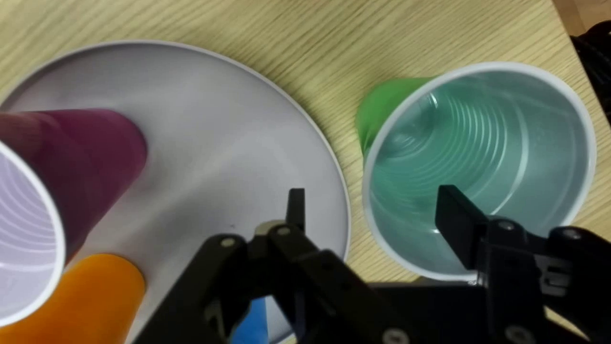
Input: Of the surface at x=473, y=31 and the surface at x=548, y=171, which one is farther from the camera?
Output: The surface at x=473, y=31.
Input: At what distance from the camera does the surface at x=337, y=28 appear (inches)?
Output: Around 9.1 in.
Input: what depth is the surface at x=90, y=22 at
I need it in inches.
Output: Around 8.7 in.
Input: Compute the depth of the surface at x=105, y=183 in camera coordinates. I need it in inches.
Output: Around 7.1 in.
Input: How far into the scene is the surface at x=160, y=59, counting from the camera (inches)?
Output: Around 9.0 in.
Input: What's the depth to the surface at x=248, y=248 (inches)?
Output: Around 4.7 in.
